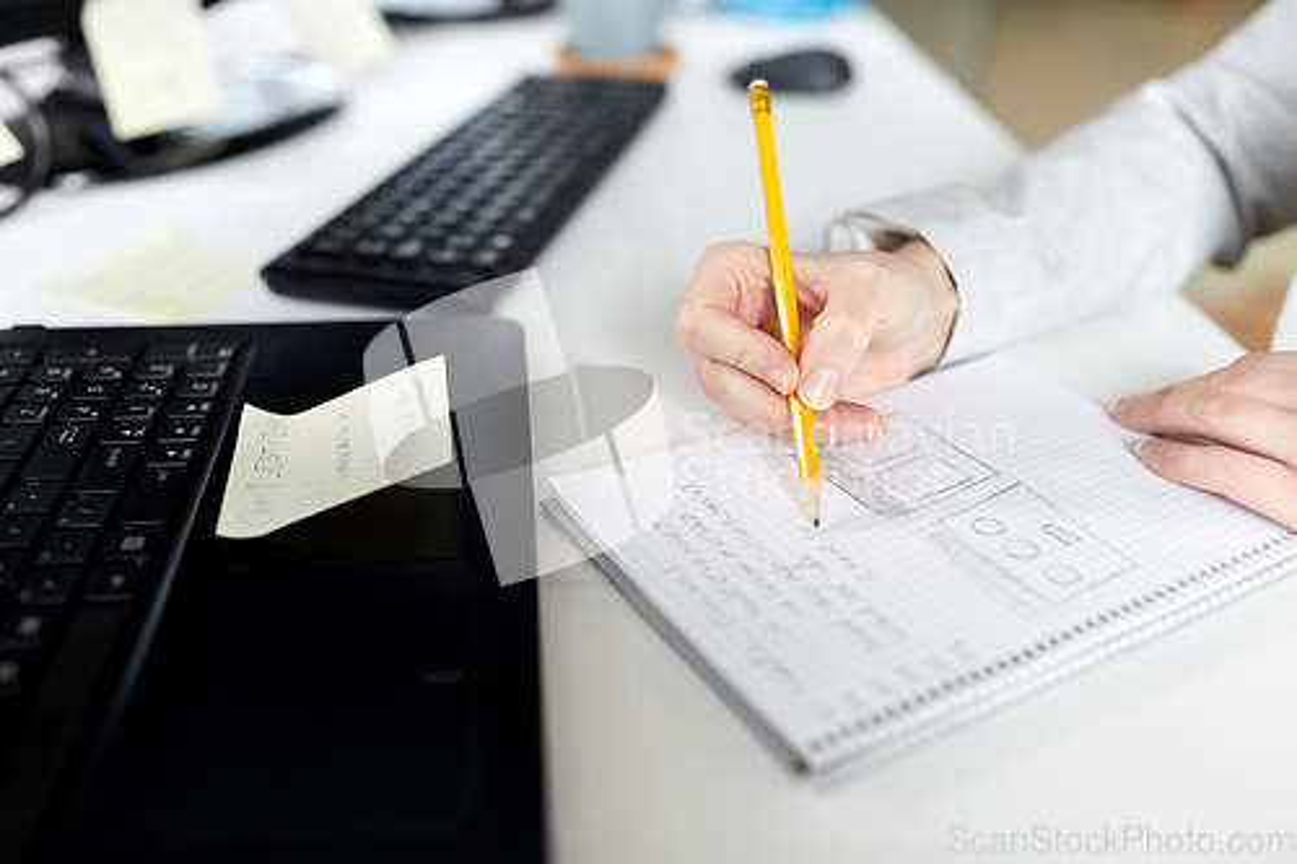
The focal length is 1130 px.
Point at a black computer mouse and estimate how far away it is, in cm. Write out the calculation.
Position in the image: (797, 71)
Endpoints: (732, 76), (849, 71)
Span in pixels = √((849 − 732)² + (76 − 71)²) = 117 px
Physical span ≈ 8.6 cm
Distance from the camera = focal length × physical span ÷ span in pixels = 1130 × 8.6 ÷ 117 = 83.1 cm
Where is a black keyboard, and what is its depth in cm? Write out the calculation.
Position in the image: (473, 198)
Endpoints: (281, 291), (660, 89)
Span in pixels = √((660 − 281)² + (291 − 89)²) = 429 px
Physical span ≈ 22.6 cm
Distance from the camera = focal length × physical span ÷ span in pixels = 1130 × 22.6 ÷ 429 = 59.5 cm
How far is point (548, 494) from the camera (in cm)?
42.2
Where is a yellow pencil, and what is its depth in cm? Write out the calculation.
Position in the image: (784, 286)
Endpoints: (758, 79), (815, 525)
Span in pixels = √((815 − 758)² + (525 − 79)²) = 450 px
Physical span ≈ 17.2 cm
Distance from the camera = focal length × physical span ÷ span in pixels = 1130 × 17.2 ÷ 450 = 43.2 cm
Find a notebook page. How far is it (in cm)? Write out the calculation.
Position in the image: (911, 551)
Endpoints: (642, 587), (1274, 525)
Span in pixels = √((1274 − 642)² + (587 − 525)²) = 635 px
Physical span ≈ 21.6 cm
Distance from the camera = focal length × physical span ÷ span in pixels = 1130 × 21.6 ÷ 635 = 38.4 cm
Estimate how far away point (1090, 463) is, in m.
0.430
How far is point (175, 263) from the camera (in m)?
0.583
